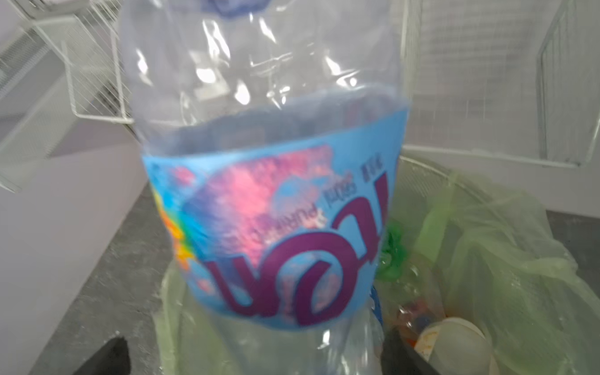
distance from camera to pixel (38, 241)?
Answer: 22.2 inches.
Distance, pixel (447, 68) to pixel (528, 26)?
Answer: 2.9 inches.
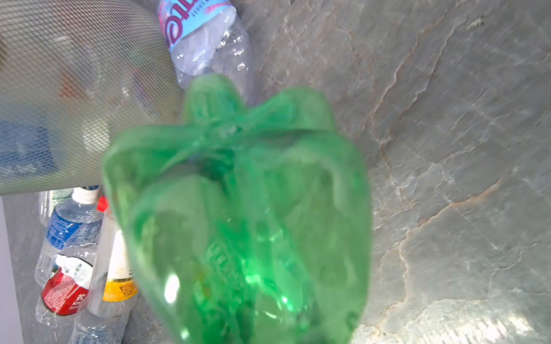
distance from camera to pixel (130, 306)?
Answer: 14.5 inches.
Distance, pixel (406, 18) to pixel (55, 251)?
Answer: 19.7 inches.
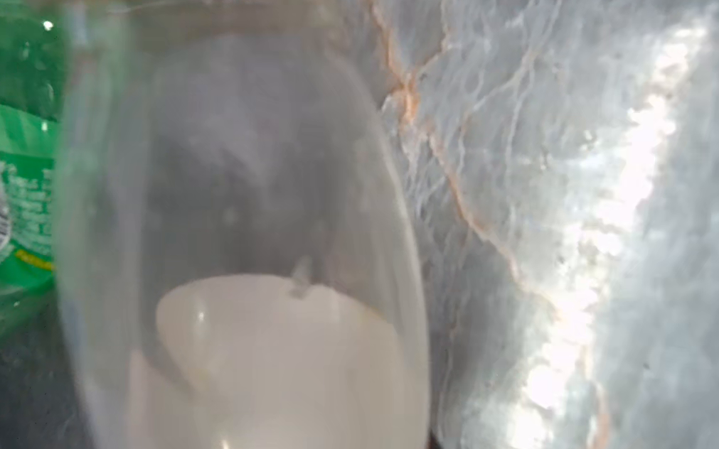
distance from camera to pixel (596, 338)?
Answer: 4.6 inches.
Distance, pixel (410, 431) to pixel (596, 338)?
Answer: 2.4 inches.
